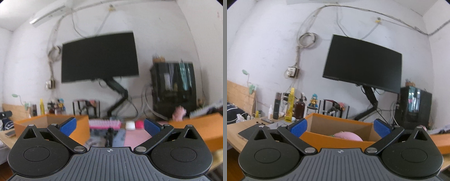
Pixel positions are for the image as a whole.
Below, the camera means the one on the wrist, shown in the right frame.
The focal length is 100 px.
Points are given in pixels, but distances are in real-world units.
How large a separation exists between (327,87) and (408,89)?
2.378 ft

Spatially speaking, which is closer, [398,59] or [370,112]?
[398,59]

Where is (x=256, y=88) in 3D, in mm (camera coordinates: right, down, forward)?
(-1002, -76, 906)

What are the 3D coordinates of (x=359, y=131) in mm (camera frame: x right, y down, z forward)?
(79, 166, 448)

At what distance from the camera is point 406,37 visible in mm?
966

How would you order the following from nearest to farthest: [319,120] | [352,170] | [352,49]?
[352,170] → [319,120] → [352,49]

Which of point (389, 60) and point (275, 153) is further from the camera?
point (389, 60)

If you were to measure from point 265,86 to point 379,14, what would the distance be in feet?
5.310

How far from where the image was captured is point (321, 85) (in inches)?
36.21

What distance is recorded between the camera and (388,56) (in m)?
0.698

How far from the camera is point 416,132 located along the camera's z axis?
69 mm

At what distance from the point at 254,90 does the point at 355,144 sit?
120.4 cm

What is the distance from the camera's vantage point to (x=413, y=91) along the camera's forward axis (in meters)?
0.759

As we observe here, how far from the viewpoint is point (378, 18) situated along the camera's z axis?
926 millimetres

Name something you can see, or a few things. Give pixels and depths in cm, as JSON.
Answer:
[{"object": "pink mouse", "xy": [349, 136], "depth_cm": 31.4}, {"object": "black monitor", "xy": [363, 66], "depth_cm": 68.5}, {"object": "dark PC case", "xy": [413, 107], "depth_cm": 76.1}, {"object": "figurine", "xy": [314, 101], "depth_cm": 67.1}, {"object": "orange cardboard box", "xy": [331, 140], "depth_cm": 21.0}]

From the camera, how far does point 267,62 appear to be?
92.1cm

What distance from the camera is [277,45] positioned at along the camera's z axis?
930 millimetres

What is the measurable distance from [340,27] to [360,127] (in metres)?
1.013
